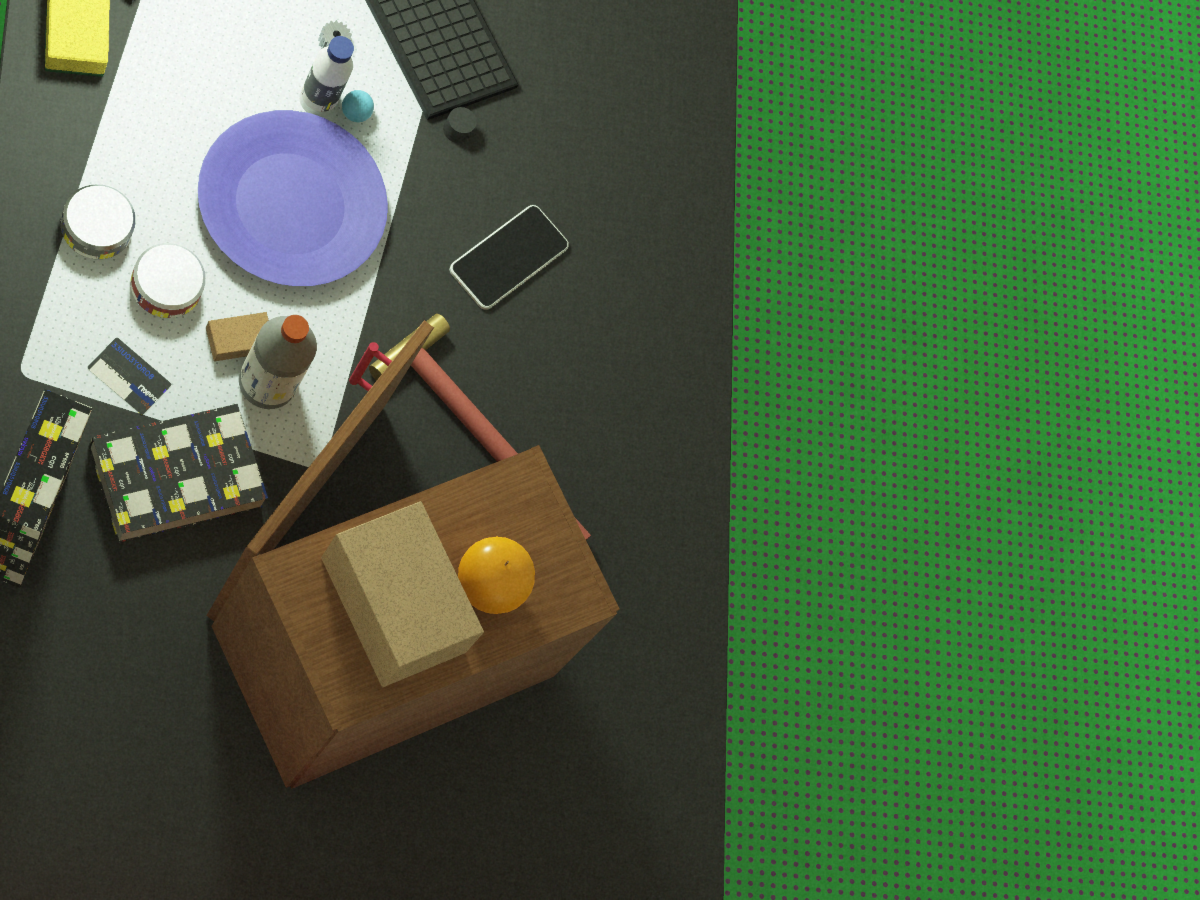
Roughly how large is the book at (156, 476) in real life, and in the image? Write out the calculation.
True size ≈ 18.1 cm
Edges: (102, 490), (253, 453)
Size in the image = √((253 − 102)² + (490 − 453)²) = 155 px
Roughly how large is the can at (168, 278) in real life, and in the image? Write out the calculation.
True size ≈ 8.9 cm
Edges: (151, 313), (184, 247)
Size in the image = √((184 − 151)² + (313 − 247)²) = 74 px
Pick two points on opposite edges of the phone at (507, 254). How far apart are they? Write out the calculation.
True size ≈ 7.1 cm
Edges: (492, 234), (526, 279)
Size in the image = √((526 − 492)² + (279 − 234)²) = 56 px
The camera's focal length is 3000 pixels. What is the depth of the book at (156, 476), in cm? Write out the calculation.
Distance = focal length × true size / size in the image = 3000 × 18.1 / 155 = 350.3 cm
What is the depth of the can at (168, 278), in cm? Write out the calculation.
Distance = focal length × true size / size in the image = 3000 × 8.9 / 74 = 360.8 cm
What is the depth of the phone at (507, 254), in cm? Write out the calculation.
Distance = focal length × true size / size in the image = 3000 × 7.1 / 56 = 380.4 cm
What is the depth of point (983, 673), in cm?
444.4
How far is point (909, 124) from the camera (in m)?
4.733
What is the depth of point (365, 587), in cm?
313.2
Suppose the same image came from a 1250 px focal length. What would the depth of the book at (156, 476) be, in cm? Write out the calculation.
Distance = focal length × true size / size in the image = 1250 × 18.1 / 155 = 146.0 cm
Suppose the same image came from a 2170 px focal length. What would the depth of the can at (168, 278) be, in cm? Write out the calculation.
Distance = focal length × true size / size in the image = 2170 × 8.9 / 74 = 261.0 cm
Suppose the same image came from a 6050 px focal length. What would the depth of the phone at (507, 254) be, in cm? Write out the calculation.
Distance = focal length × true size / size in the image = 6050 × 7.1 / 56 = 767.1 cm
